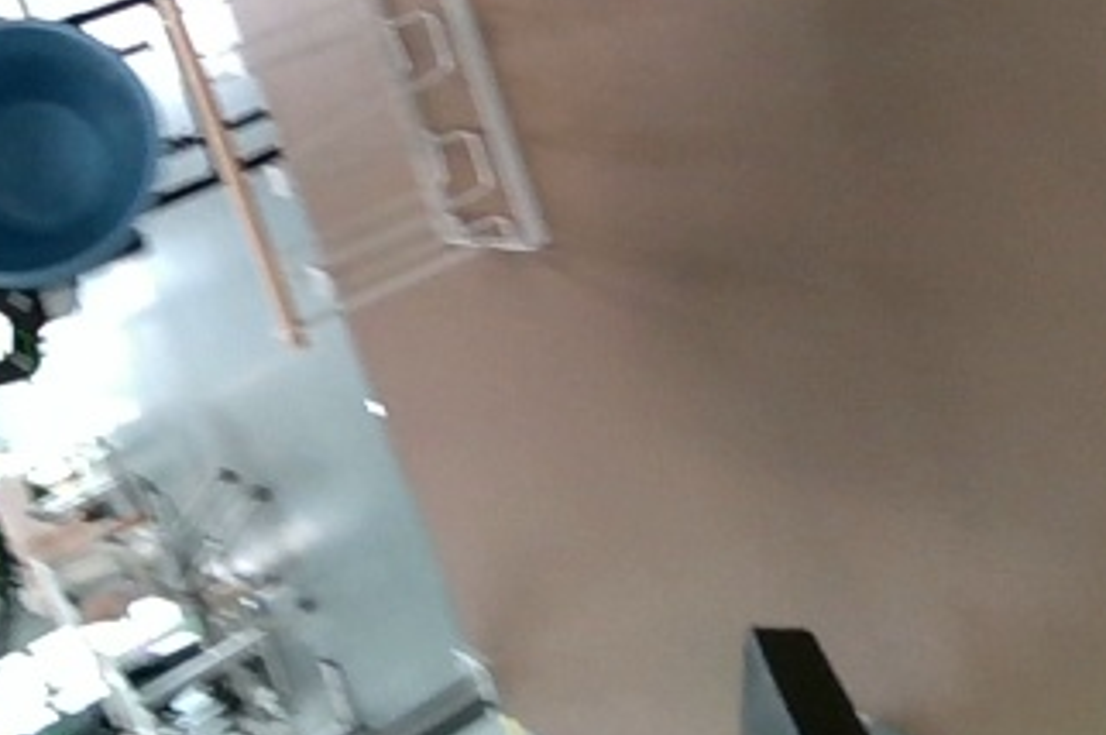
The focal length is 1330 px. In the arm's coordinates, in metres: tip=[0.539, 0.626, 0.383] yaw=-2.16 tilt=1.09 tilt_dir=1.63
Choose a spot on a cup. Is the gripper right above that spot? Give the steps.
Cup: pixel (22, 152)
Going straight down, the gripper lands: right of the image
Offset right in the image: about -0.220 m
Offset up in the image: about -0.074 m
Image right, in the arm's axes = (cos(yaw), sin(yaw)) = (cos(-2.16), sin(-2.16)) = (-0.556, -0.831)
Image up, in the arm's axes = (-sin(yaw), cos(yaw)) = (0.831, -0.556)
Move = offset right * image right + offset up * image up = -0.220 * (-0.556, -0.831) + (-0.074) * (0.831, -0.556) = (0.061, 0.224) m
New position = tip + move = (0.539, 0.626) + (0.061, 0.224) = (0.600, 0.850) m
Length of the move = sqrt(0.061^2 + 0.224^2) = 0.232 m
Lined up (within 0.02 m)? 0.232 >= 0.02, so no
